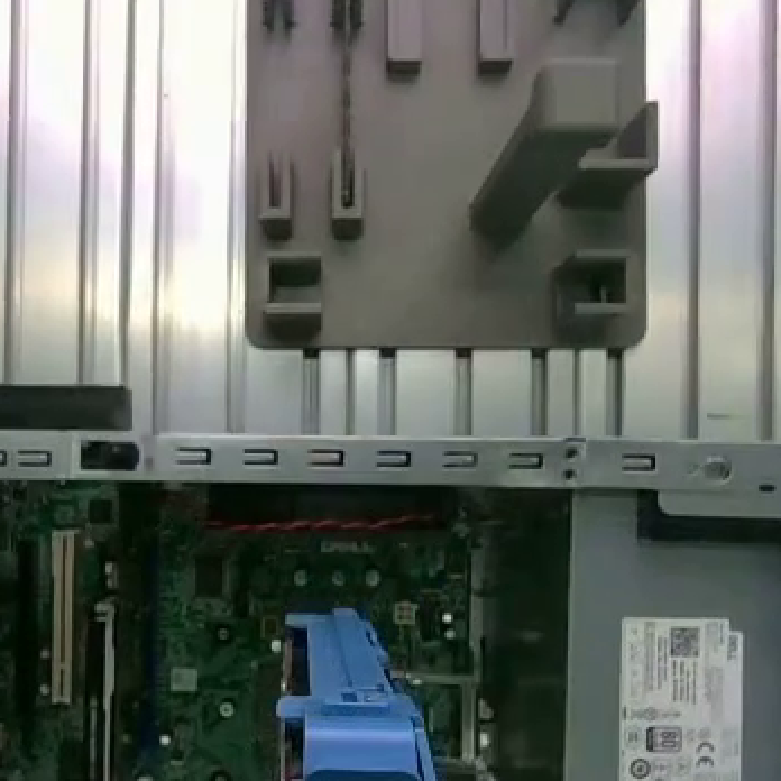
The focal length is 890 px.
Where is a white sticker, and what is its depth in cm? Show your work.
Position in the image: (681, 750)
Endpoints: (622, 729), (738, 731)
Size in pixels = sqrt((738 - 622)^2 + (731 - 729)^2) = 116 px
Physical size: about 4.1 cm
Distance from the camera = focal length * physical size / size in pixels = 890 * 4.1 / 116 = 31.5 cm
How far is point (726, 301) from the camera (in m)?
0.47
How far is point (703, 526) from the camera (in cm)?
30.4
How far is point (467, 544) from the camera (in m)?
0.45
